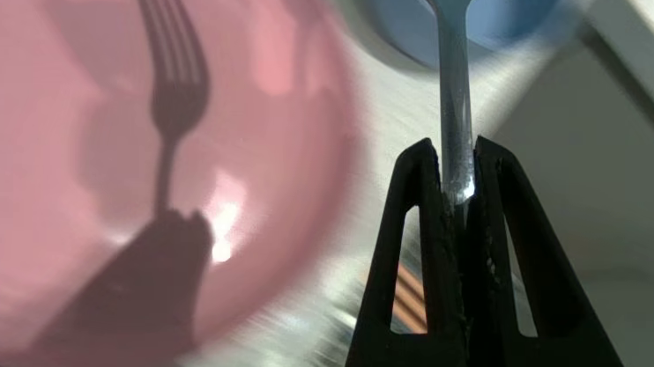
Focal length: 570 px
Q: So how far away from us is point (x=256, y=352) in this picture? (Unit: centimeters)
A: 25.5
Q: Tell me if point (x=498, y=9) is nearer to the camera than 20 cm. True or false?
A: false
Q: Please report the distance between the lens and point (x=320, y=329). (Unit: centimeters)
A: 26.6
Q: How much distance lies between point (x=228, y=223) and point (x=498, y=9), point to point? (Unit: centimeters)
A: 19.8
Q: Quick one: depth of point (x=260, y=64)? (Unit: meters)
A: 0.270
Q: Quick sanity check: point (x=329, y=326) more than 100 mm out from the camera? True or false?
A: true
